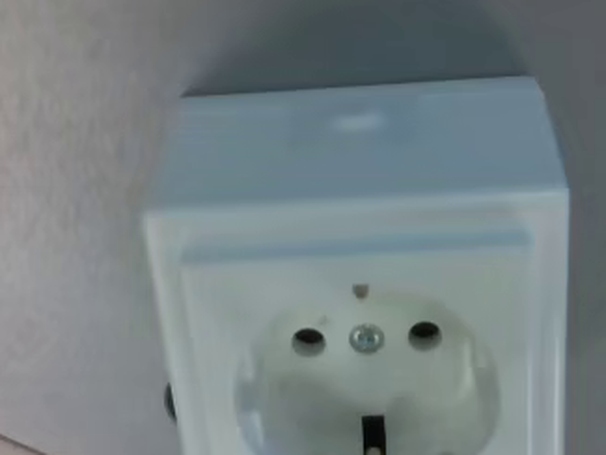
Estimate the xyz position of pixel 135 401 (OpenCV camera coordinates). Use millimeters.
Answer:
(-34, 36, 232)

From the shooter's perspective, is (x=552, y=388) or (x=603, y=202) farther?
(x=603, y=202)

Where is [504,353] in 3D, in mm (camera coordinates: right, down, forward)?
(30, 19, 165)

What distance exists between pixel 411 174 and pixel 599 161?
2.01 inches

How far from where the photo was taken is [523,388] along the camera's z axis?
16.7 cm

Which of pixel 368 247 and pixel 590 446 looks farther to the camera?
pixel 590 446

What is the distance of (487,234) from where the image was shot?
0.521ft

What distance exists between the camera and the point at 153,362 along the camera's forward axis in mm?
227

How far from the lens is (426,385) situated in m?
0.184

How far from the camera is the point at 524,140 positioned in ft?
0.565

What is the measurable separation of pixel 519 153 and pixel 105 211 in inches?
3.23

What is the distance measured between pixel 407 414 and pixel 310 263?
40 millimetres

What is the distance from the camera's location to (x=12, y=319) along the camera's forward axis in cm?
22.5

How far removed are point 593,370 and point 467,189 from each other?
77 mm

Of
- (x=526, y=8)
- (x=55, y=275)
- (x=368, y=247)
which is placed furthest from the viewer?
(x=55, y=275)

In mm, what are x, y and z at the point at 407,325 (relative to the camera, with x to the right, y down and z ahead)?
(17, 16, 181)

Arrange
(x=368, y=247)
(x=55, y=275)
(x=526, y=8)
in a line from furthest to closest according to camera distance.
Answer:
(x=55, y=275) → (x=526, y=8) → (x=368, y=247)

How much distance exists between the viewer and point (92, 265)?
0.218 meters

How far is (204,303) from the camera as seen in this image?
0.165 metres

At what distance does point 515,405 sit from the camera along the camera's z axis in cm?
16.8

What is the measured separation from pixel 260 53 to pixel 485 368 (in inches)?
2.66

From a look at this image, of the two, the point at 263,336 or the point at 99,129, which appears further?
the point at 99,129
